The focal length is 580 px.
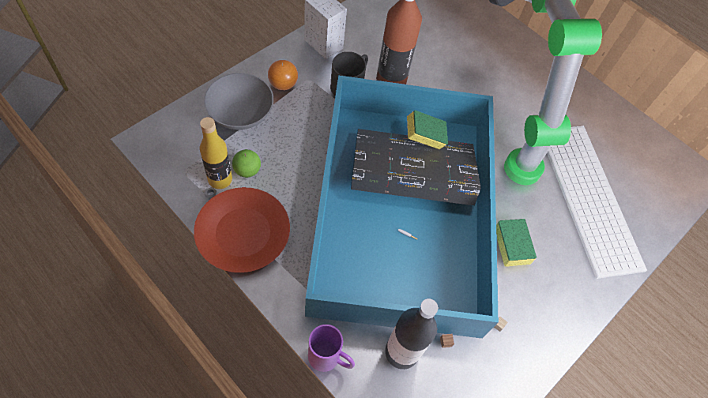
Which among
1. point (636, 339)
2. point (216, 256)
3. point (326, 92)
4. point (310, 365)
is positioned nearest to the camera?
point (310, 365)

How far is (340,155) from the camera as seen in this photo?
4.930 feet

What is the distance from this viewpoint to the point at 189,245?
202.7cm

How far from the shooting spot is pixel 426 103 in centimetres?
152.4

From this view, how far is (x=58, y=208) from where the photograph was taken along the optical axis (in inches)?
80.85

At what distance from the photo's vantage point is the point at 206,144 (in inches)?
50.50

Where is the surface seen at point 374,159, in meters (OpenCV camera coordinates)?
(0.048, -0.094, 1.390)

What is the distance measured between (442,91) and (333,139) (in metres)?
0.322

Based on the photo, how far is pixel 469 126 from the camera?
158.3cm

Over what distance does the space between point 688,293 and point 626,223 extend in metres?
0.873

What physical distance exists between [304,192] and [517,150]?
56.6cm

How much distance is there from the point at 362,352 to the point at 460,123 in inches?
26.94

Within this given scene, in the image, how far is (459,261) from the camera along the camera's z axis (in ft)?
4.537

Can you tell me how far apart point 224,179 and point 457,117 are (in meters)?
0.636

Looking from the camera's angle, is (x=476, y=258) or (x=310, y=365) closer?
(x=310, y=365)

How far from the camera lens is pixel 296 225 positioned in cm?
139.7

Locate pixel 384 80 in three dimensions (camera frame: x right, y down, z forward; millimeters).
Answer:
(84, -328, 1599)

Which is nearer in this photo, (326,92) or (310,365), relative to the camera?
(310,365)

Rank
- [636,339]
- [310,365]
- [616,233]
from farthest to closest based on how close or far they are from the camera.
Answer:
[636,339]
[616,233]
[310,365]

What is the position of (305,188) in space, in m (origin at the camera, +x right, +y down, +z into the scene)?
(-0.121, -0.027, 1.449)

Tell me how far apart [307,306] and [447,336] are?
31.4 cm

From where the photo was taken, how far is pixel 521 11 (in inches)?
70.21
